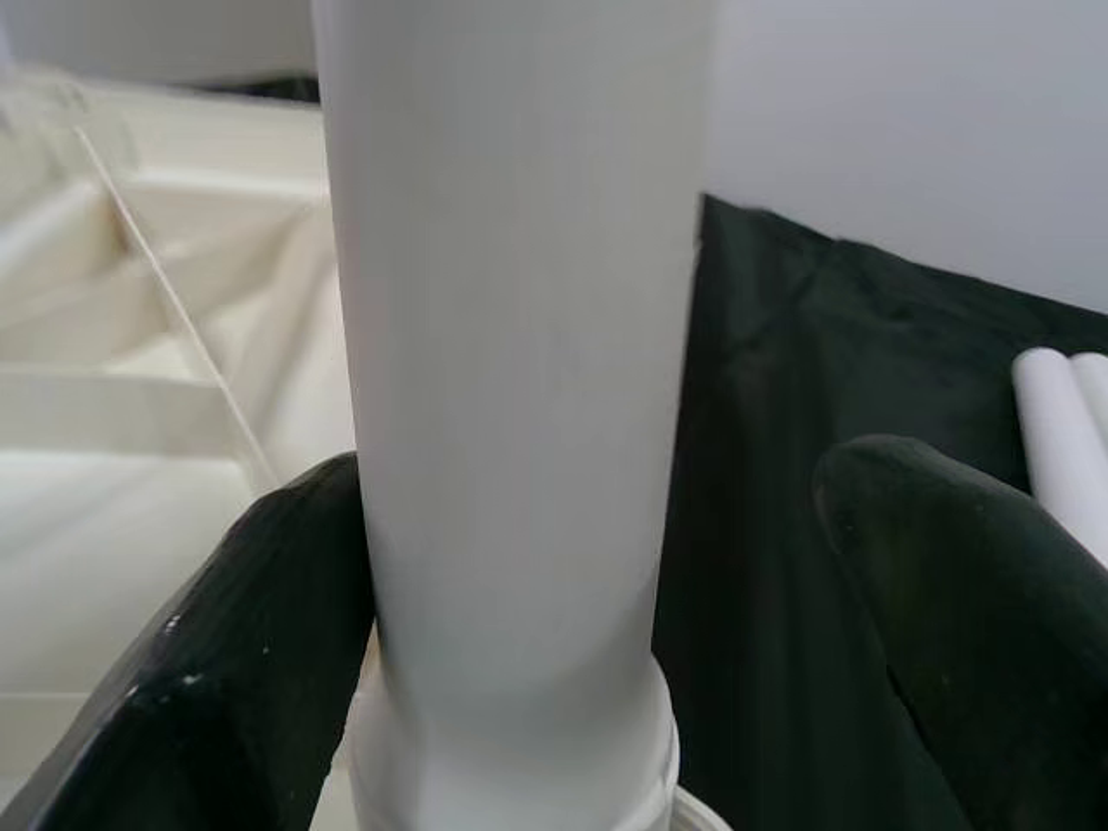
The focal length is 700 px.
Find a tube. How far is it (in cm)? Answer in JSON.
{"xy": [516, 139], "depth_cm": 5.6}
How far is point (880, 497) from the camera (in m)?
0.08
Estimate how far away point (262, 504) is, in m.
0.08
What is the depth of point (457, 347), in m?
0.06
